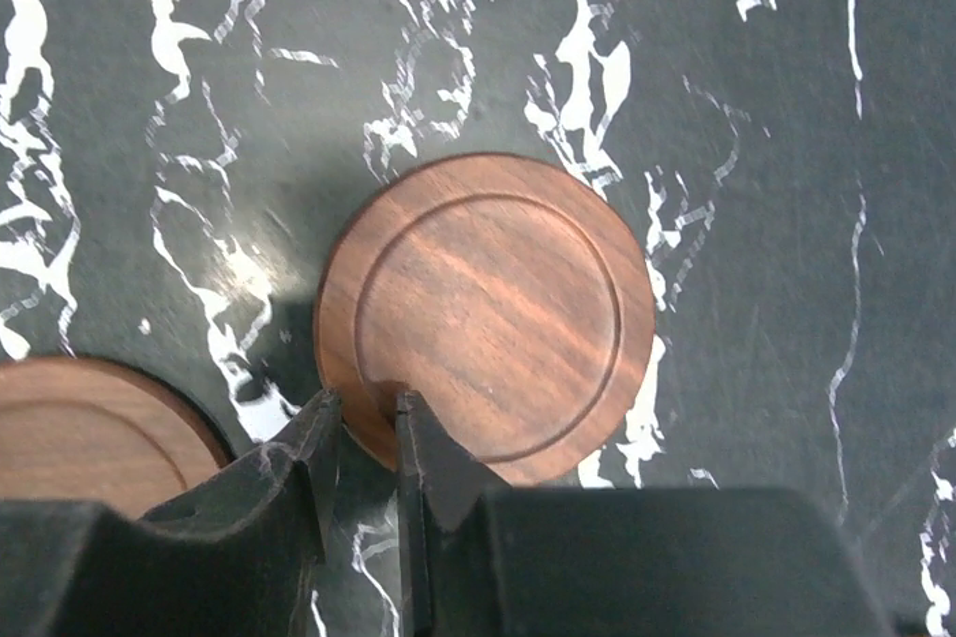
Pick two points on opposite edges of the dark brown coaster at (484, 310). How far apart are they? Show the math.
Physical span ≈ 8.7 cm
Edges: (319, 295), (650, 336)
Apparent span = sqrt((650 - 319)^2 + (336 - 295)^2) = 334 px
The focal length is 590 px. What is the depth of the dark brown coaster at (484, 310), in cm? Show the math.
Depth = focal length * physical span / apparent span = 590 * 8.7 / 334 = 15.4 cm
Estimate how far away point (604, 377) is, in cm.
15.6
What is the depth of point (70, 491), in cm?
14.9
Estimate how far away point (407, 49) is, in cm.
14.8
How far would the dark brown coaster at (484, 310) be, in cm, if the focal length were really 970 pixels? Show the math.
Depth = focal length * physical span / apparent span = 970 * 8.7 / 334 = 25.3 cm
